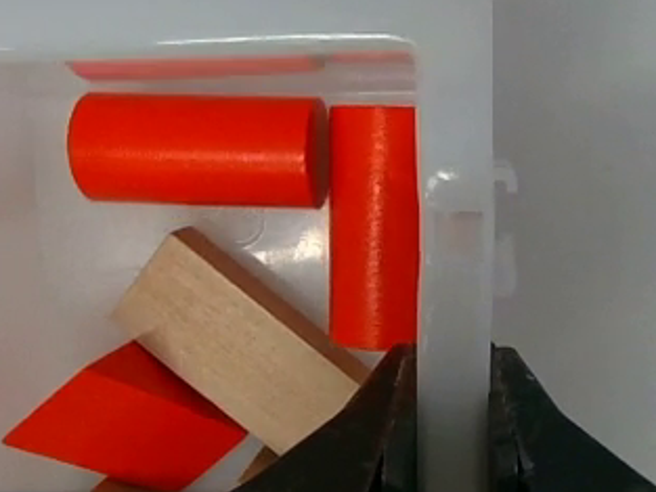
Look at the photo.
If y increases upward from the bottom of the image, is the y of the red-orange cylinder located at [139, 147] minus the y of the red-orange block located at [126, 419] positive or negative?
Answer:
Positive
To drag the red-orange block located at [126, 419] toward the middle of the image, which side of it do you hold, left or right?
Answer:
Right
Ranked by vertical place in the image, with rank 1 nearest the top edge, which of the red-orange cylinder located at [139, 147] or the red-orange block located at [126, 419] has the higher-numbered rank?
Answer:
The red-orange block
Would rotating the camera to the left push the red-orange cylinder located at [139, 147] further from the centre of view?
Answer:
No
